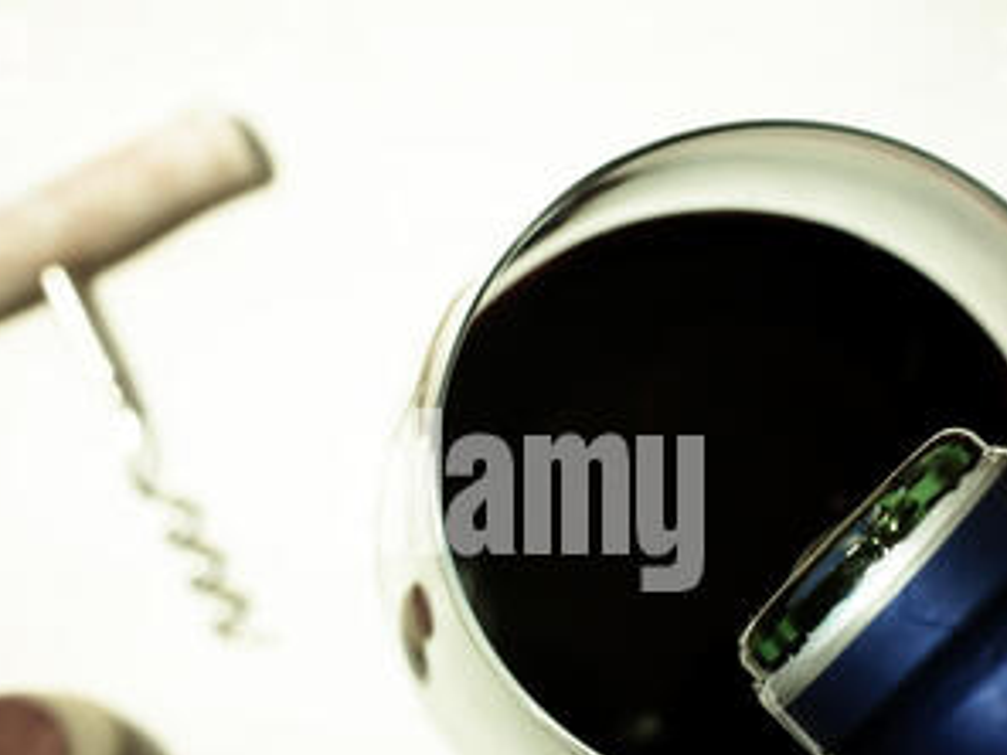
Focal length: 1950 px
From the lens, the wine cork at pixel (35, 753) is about 0.317 m away.
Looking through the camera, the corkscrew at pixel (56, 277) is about 0.334 m away.
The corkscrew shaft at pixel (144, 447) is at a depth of 0.338 m.
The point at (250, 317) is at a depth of 0.338 m.
